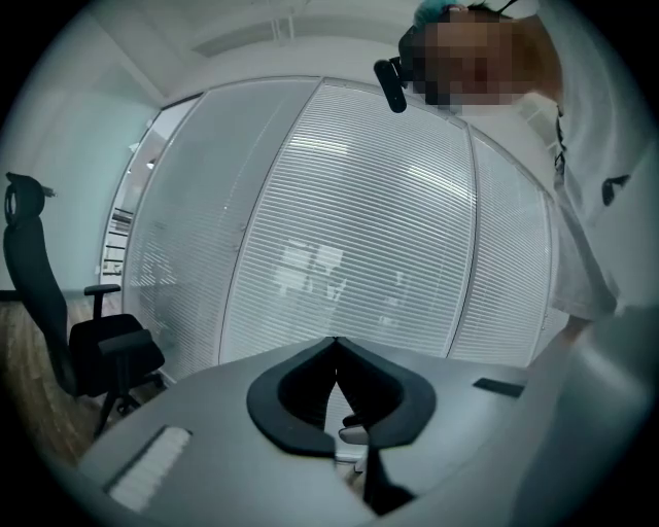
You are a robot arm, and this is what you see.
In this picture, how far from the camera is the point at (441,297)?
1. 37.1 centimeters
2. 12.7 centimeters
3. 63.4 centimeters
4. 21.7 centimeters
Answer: 3
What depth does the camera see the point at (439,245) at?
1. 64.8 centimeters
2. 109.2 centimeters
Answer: 1
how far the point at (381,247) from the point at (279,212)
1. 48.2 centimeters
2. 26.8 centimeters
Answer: 1
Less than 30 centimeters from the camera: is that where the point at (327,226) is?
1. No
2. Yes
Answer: 1
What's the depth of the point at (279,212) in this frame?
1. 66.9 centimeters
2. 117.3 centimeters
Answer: 1
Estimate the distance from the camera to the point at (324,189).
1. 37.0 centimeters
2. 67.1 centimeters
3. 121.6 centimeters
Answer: 2
